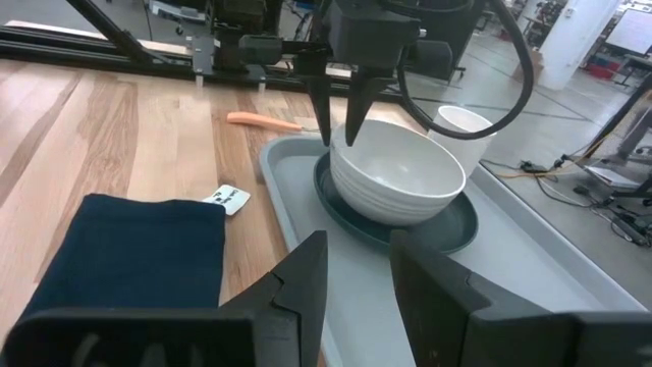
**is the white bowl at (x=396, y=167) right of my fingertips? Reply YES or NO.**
YES.

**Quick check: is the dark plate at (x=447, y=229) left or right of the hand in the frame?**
Right.

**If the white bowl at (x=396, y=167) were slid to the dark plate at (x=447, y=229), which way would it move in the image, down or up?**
Down.

